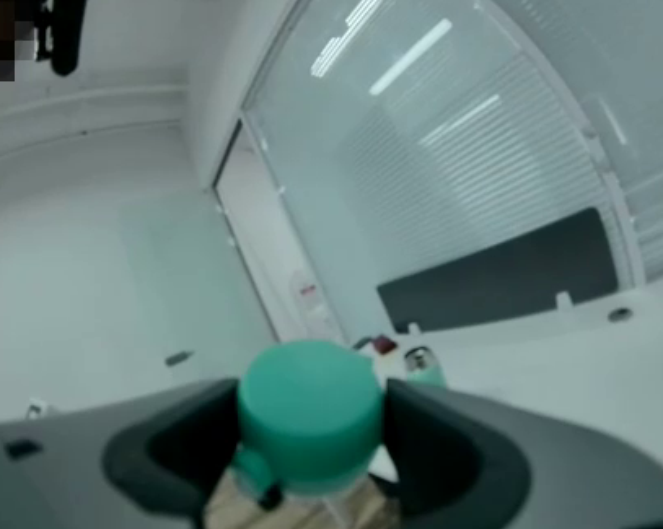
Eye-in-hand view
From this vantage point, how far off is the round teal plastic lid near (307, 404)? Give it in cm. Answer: 7.6
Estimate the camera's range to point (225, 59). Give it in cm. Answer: 137.6
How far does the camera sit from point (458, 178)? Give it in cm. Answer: 72.3
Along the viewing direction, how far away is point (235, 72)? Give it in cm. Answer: 134.0
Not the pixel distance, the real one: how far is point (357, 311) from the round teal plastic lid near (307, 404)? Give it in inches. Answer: 46.8
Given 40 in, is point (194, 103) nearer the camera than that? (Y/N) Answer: N
